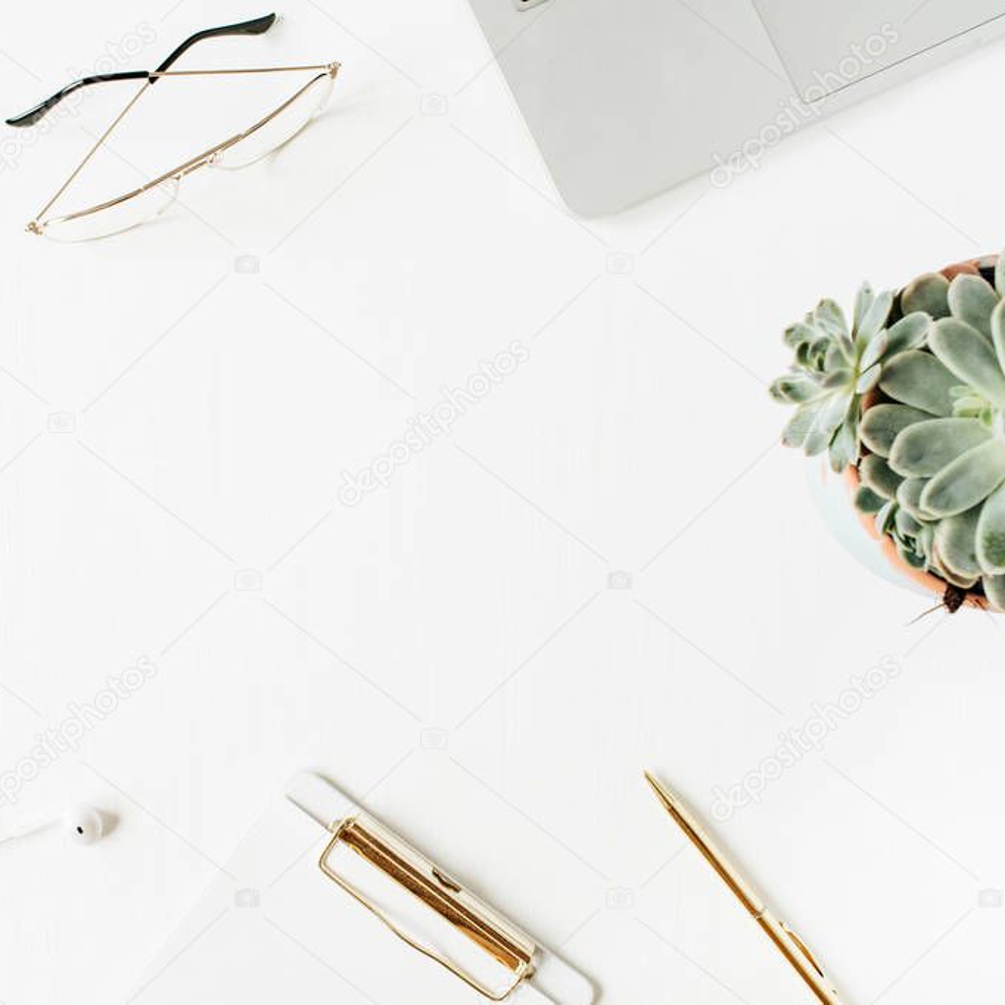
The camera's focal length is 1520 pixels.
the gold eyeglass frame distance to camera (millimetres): 605
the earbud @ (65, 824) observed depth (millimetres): 610
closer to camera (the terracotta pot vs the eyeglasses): terracotta pot
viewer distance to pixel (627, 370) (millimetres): 609
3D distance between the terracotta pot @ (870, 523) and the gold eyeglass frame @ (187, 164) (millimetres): 294
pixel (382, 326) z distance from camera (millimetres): 613
